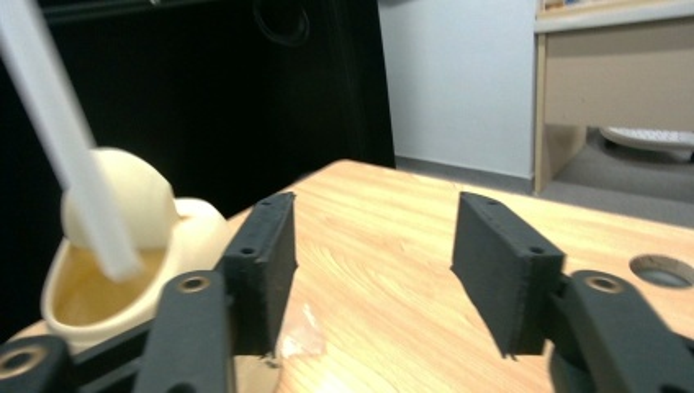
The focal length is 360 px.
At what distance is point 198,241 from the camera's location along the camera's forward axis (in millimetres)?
235

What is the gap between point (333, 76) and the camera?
5.365ft

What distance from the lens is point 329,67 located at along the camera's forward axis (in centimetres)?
162.3

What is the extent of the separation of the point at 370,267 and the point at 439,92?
1.444 meters

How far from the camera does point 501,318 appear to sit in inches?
3.11

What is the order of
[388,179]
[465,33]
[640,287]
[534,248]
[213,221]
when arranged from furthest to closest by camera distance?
1. [465,33]
2. [388,179]
3. [640,287]
4. [213,221]
5. [534,248]

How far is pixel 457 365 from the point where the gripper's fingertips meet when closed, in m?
0.241

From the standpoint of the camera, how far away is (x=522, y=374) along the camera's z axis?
276mm

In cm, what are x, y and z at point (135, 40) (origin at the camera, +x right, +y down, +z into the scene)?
(-69.6, -51.4, 116.2)

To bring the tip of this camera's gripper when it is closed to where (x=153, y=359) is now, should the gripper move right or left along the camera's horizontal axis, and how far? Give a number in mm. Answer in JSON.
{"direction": "left", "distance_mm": 36}

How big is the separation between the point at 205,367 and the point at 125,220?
20.1cm

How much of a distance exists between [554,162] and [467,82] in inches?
21.29

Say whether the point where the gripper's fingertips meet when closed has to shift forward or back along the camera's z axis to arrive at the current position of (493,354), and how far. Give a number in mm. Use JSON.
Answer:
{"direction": "forward", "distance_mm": 184}

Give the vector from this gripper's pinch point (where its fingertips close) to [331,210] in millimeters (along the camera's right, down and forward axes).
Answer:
(-33, 17, 465)

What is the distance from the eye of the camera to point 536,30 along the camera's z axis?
1.274 m

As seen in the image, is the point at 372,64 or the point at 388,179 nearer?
the point at 388,179

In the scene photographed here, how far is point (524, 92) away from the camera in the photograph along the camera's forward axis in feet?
4.623

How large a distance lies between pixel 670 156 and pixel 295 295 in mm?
1944

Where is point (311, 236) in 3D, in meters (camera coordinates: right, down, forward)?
(-0.050, 0.059, 0.519)

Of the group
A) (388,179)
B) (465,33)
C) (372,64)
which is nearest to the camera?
(388,179)

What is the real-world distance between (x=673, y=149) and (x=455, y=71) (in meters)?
0.987

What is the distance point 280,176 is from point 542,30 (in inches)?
47.69

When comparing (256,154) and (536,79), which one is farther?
(256,154)

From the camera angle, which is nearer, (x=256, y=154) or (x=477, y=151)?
(x=256, y=154)

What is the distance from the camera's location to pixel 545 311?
0.072 metres

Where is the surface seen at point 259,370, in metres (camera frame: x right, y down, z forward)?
(-0.067, 0.135, 0.273)

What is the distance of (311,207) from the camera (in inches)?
23.76
